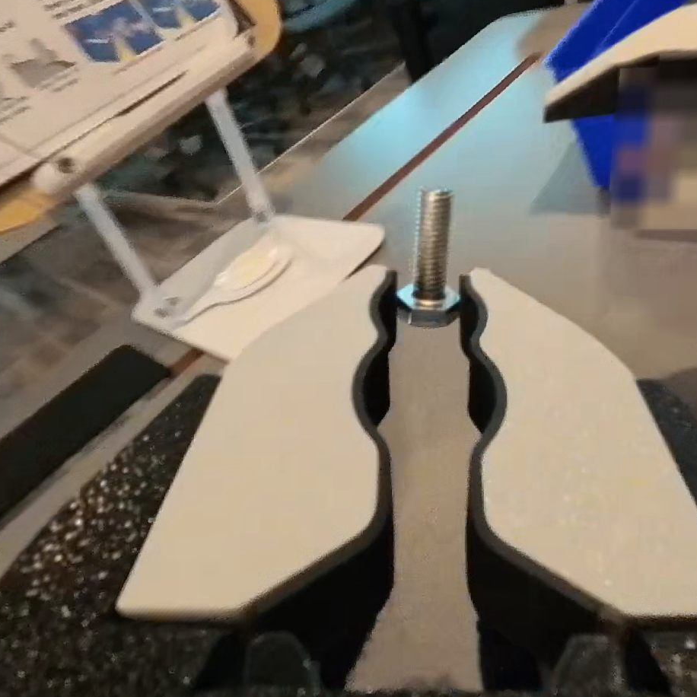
depth of the spot at pixel <447, 477>:
303 millimeters
depth of the white stand located at <315, 252>:
542 millimeters
depth of the spot at pixel <207, 555>:
73 millimeters
depth of the grey table located at <488, 157>:
539 millimeters
depth of the silver bolt located at <431, 240>:
129 millimeters
depth of the spot at pixel <84, 472>:
450 millimeters
further back: the spot at pixel <440, 84> or the spot at pixel <460, 267>:
The spot at pixel <440, 84>
